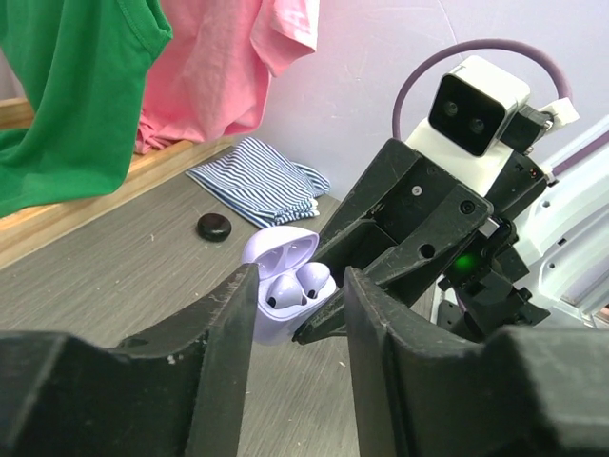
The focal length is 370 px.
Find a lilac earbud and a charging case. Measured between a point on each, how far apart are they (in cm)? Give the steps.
Lilac earbud: at (314, 273), depth ≈ 16.8 cm
Charging case: at (280, 249), depth ≈ 15.9 cm
Gap in the image plane ≈ 1.9 cm
Depth gap = 16.8 − 15.9 = 0.9 cm
Total distance = √(gap in the image plane² + depth gap²) = √(1.9² + 0.9²) = 2.1 cm
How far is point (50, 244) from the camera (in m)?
0.439
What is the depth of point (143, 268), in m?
0.457
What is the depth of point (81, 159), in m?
0.458
